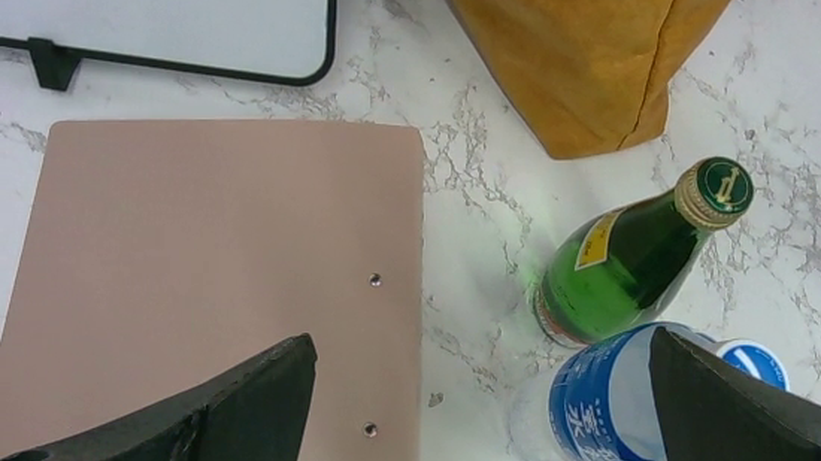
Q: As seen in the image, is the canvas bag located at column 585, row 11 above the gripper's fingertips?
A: Yes.
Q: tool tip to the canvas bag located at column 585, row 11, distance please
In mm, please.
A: Roughly 253 millimeters.
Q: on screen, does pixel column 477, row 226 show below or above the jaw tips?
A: Pixel column 477, row 226 appears above the jaw tips in the picture.
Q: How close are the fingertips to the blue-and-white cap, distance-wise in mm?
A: Something like 91 millimeters.
